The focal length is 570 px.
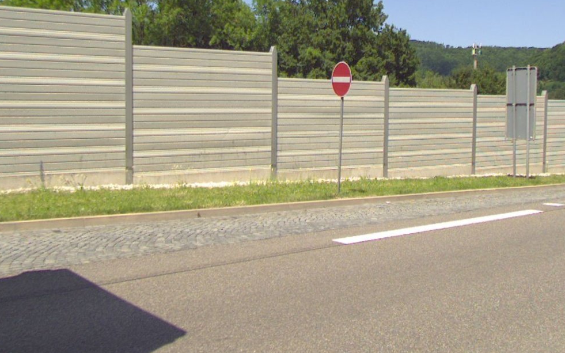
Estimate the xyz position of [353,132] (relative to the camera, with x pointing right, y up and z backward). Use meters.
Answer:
(2.08, 1.27, -16.89)

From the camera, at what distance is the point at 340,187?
44.1ft

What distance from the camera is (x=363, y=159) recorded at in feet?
56.4

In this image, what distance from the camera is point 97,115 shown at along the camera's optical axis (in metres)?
13.0

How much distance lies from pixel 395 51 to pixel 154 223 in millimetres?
46212

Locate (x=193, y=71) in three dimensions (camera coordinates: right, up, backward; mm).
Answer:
(-2245, 2528, -14099)

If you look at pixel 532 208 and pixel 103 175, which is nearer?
pixel 532 208

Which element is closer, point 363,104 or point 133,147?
point 133,147

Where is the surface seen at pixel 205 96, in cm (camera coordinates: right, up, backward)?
(-195, 195, -1435)

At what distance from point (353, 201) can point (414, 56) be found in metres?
40.9

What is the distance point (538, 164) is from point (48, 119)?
1736 centimetres

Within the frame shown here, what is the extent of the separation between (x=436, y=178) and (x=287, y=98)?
504 centimetres

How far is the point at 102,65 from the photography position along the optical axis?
42.4 feet

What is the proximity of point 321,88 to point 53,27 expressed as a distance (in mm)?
7272

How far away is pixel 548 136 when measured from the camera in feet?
71.5

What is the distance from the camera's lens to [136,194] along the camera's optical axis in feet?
38.1

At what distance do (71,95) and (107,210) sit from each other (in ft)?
14.1

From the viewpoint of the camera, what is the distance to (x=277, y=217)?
10.3 metres

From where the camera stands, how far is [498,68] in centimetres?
6203

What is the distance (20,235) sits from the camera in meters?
8.04

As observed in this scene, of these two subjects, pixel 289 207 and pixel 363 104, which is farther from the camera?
pixel 363 104

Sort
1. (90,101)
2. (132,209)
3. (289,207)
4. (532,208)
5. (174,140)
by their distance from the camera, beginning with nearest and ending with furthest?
(132,209)
(289,207)
(532,208)
(90,101)
(174,140)

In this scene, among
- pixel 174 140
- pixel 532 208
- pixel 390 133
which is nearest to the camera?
pixel 532 208
